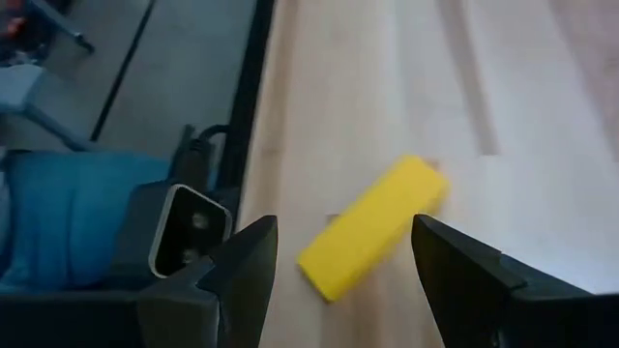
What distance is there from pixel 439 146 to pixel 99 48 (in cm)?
286.3

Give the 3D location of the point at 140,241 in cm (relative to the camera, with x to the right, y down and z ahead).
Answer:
(-7.3, 2.7, 13.1)

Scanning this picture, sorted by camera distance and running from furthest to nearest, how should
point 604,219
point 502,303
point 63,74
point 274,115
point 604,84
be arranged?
point 63,74 → point 274,115 → point 604,84 → point 604,219 → point 502,303

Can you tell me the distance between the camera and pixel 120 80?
199.5 centimetres

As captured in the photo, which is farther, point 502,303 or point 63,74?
point 63,74

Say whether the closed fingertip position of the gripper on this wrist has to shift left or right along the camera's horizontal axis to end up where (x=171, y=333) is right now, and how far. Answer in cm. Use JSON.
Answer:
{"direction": "left", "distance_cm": 3.0}

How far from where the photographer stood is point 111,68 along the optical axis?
2.100 meters

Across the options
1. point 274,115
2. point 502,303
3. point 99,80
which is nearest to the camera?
point 502,303

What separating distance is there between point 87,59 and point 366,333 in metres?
2.890

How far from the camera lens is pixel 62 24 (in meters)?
2.500

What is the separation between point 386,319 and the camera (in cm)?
13.7

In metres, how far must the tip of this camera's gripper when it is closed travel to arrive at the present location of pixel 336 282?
0.039

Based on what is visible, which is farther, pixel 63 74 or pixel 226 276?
pixel 63 74

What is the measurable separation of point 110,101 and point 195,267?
7.459 ft

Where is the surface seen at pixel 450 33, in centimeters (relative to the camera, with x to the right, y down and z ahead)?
(8.6, -8.9, 19.5)

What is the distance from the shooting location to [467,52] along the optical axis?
18.4cm

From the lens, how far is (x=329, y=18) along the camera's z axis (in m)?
0.239

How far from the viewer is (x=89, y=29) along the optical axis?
8.285 feet

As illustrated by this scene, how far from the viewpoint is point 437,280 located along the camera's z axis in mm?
87

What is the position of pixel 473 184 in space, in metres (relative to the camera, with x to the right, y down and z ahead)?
(0.077, 0.004, 0.150)

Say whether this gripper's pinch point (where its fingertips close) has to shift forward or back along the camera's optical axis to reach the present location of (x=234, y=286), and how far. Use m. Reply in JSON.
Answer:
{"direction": "back", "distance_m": 0.044}

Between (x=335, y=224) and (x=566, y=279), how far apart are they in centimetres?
9.5

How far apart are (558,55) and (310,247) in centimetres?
16.5

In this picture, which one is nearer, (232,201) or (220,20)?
(232,201)

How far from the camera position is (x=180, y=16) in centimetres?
211.7

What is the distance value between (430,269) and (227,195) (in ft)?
0.438

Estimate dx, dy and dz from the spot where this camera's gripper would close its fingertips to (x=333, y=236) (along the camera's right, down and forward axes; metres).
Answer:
(-0.001, 0.009, 0.036)
